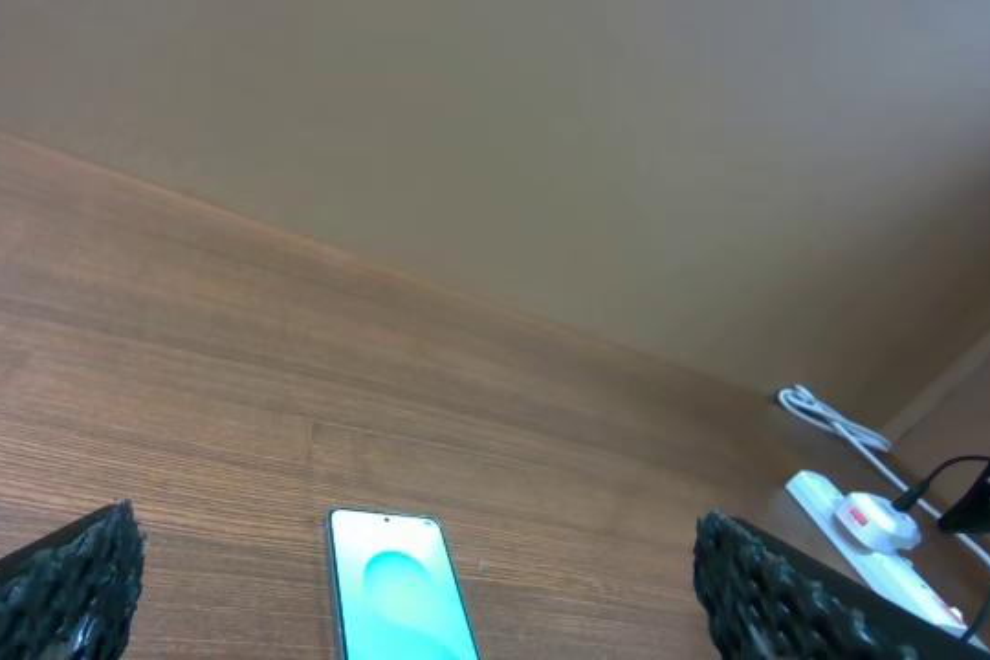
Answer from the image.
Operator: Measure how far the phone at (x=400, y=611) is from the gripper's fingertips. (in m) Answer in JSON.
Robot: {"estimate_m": 0.221}
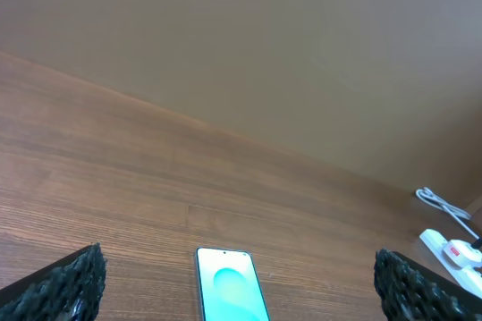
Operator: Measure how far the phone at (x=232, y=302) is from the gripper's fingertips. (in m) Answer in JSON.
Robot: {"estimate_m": 0.219}
